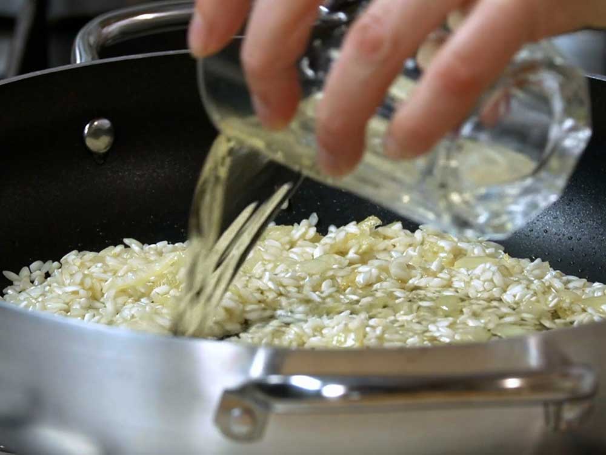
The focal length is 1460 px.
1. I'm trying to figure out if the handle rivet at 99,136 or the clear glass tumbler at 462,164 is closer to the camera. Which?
clear glass tumbler
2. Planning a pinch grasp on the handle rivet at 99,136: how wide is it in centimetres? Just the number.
1.3
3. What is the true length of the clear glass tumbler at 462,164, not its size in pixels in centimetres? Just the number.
9.8
